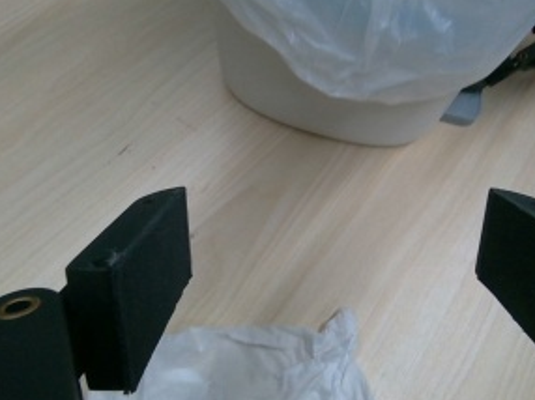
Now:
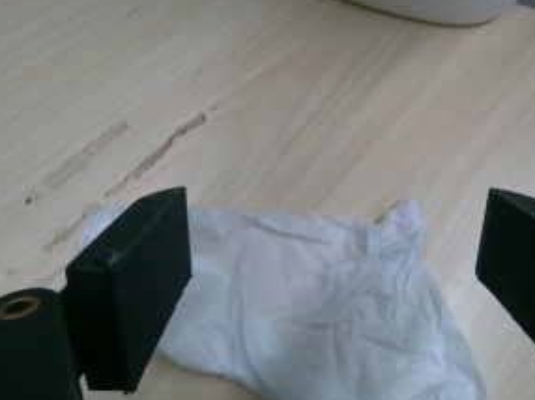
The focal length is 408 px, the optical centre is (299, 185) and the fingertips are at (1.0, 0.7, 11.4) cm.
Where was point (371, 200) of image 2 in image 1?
[316, 310]
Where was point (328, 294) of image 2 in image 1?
[283, 392]
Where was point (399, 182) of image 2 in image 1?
[339, 291]
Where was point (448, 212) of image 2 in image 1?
[376, 315]
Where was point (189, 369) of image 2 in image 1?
out of view
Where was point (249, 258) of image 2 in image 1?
[223, 367]
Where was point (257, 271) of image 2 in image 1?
[229, 378]
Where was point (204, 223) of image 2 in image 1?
[188, 342]
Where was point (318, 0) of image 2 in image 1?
[275, 130]
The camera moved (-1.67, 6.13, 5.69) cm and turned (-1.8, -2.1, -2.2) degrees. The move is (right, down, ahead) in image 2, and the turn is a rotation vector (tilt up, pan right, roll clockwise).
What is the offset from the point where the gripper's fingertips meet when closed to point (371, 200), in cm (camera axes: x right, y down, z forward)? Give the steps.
Same point in image 1: (316, 310)
Lens distortion: small
With the camera's turn undone = (316, 310) rotated by (1.8, 2.1, 2.2) degrees = (326, 297)
Parallax in y = 297 − 200 = 97 px
Pixels from centre = 297 − 185 = 112 px
Depth = (focal length × move down − pixels from centre × move ahead) ÷ parallax = (408 × 6.13 − 112 × 5.69) ÷ 97 = (2501.04 − 637.28) ÷ 97 = 1863.76 ÷ 97 = 19.2 cm
Right of the camera = (x − centre x) × depth ÷ focal length = (371 − 299) × 19.2 ÷ 408 = 3.4 cm
Down from the camera = (y − centre y) × depth ÷ focal length = (200 − 185) × 19.2 ÷ 408 = 0.7 cm
Offset = (right, down, depth) − fingertips = (3.4, 0.7, 19.2) − (1.0, 0.7, 11.4) = (2.4, 0.0, 7.8) cm
Between the fingers? no
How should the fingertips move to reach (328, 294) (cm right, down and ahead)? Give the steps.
Same point in image 1: (283, 392)
Lens distortion: small
With the camera's turn undone = (283, 392) rotated by (1.8, 2.1, 2.2) degrees = (291, 375)
Parallax in y = 375 − 294 = 81 px
Pixels from centre = 375 − 185 = 190 px
Depth = (focal length × move down − pixels from centre × move ahead) ÷ parallax = (408 × 6.13 − 190 × 5.69) ÷ 81 = (2501.04 − 1081.1) ÷ 81 = 1419.94 ÷ 81 = 17.5 cm
Right of the camera = (x − centre x) × depth ÷ focal length = (328 − 299) × 17.5 ÷ 408 = 1.2 cm
Down from the camera = (y − centre y) × depth ÷ focal length = (294 − 185) × 17.5 ÷ 408 = 4.7 cm
Offset = (right, down, depth) − fingertips = (1.2, 4.7, 17.5) − (1.0, 0.7, 11.4) = (0.2, 4.0, 6.1) cm
Between the fingers? no
